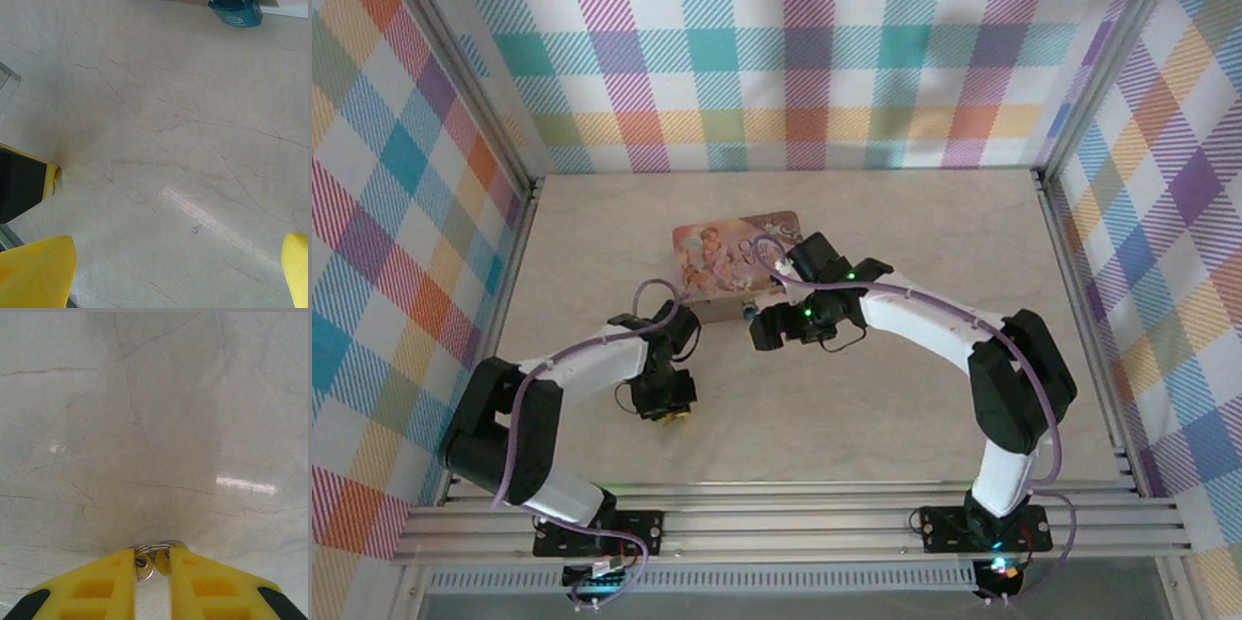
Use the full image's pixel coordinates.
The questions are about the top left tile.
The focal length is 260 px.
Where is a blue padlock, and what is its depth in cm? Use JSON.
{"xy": [235, 10], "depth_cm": 13.3}
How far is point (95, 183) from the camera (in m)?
0.247
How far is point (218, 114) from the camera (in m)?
0.182
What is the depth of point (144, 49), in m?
0.206
